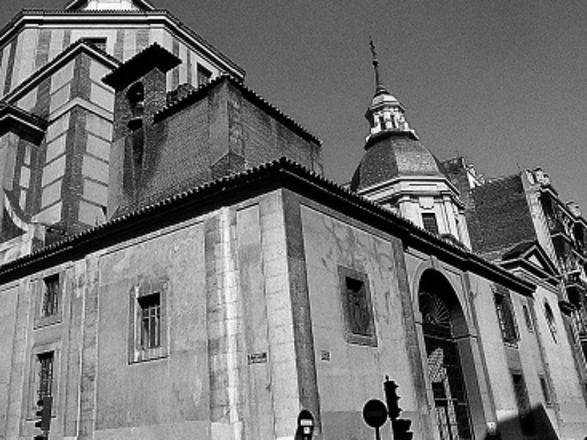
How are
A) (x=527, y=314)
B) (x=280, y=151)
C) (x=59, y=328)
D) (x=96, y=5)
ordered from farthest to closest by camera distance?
(x=96, y=5) > (x=527, y=314) > (x=280, y=151) > (x=59, y=328)

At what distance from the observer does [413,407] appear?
1555cm

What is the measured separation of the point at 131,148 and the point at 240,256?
431 inches

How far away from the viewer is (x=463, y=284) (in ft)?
73.3

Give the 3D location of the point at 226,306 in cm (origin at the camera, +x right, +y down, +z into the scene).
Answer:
(-173, 221, 1339)

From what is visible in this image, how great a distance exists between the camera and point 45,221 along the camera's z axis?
22.5 metres

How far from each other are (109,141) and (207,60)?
41.4 feet

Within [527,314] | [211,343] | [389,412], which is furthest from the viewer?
[527,314]

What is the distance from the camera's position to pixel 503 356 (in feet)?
75.3

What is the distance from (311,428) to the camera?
37.1 feet

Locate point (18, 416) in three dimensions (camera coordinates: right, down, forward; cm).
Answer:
(-917, 656, 1692)

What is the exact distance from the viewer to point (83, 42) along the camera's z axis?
24917 mm

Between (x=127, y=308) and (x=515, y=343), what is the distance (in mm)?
18095

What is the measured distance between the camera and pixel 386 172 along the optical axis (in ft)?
128

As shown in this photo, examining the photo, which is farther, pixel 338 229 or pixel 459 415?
pixel 459 415

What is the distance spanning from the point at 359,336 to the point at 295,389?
10.3ft

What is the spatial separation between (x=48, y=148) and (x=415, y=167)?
25.1 metres

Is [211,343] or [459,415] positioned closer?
[211,343]

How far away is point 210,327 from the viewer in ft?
43.9

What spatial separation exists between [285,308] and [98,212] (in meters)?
13.3

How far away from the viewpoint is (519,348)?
82.1ft

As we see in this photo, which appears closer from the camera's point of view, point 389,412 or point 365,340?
point 389,412

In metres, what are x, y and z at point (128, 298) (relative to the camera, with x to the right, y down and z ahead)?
(-4.94, 2.34, 15.45)
